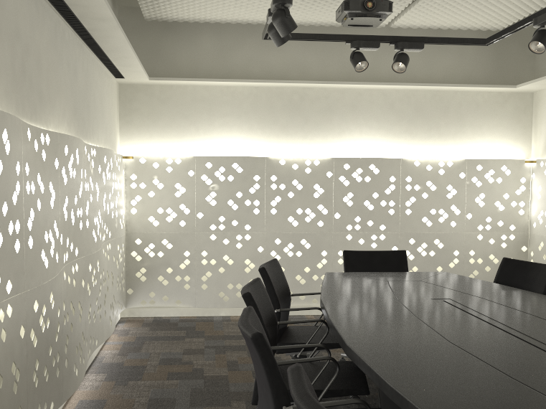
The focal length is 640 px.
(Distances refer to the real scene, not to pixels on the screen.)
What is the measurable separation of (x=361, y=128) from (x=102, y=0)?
3.15 meters

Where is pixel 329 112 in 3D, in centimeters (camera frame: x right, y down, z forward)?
(50, -81, 567)

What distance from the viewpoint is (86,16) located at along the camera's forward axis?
326 cm

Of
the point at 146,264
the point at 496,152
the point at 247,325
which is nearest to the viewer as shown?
the point at 247,325

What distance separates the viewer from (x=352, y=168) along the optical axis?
5.55 metres

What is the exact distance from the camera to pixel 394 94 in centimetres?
572

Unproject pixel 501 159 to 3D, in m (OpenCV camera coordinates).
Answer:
(2.02, -0.39, 5.67)

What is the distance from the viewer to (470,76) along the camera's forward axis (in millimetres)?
5783

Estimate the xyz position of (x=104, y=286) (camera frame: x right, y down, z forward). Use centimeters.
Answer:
(-114, 56, 429)

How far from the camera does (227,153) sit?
5.58m

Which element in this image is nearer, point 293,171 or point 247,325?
point 247,325

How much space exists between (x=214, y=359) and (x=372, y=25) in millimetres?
2503

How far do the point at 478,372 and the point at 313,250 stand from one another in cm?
378

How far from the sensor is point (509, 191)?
5.71 m

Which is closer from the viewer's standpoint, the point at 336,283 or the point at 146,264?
the point at 336,283

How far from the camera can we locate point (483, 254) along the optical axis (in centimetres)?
571

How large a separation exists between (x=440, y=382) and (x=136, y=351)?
10.2 ft

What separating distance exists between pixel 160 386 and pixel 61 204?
1275mm

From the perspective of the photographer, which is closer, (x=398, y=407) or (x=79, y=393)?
(x=398, y=407)

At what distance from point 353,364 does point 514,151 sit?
12.4ft

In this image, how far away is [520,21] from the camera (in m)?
3.64

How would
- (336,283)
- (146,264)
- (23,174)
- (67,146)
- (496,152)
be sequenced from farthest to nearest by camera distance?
(496,152) → (146,264) → (336,283) → (67,146) → (23,174)

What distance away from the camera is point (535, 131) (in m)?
5.80
